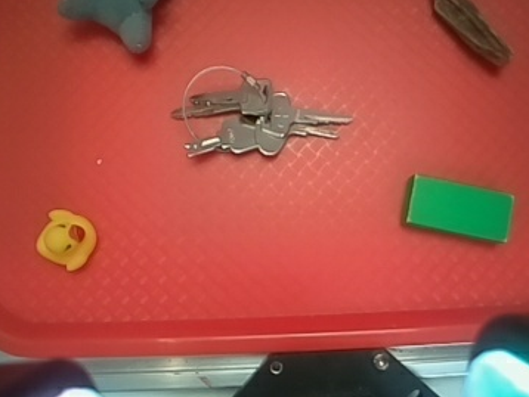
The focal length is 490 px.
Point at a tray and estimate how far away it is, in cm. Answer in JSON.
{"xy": [288, 297], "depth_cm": 29.4}
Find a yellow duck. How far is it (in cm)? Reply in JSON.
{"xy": [68, 241], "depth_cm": 27.9}
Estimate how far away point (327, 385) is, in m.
0.27
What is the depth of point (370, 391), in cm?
27.4
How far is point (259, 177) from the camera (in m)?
0.30
